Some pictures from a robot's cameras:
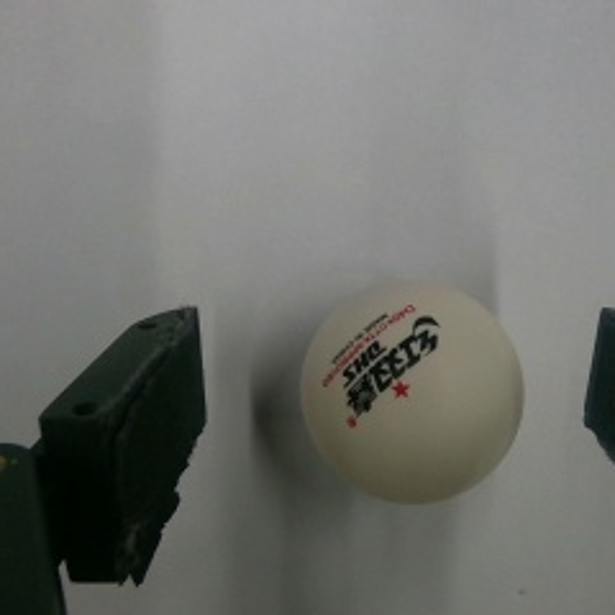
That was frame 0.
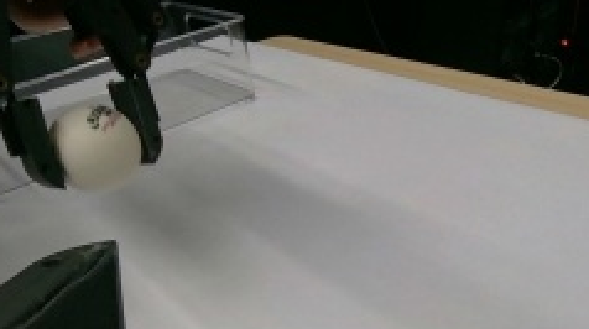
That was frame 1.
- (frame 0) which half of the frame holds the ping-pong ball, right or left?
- Right
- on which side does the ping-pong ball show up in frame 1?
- Left
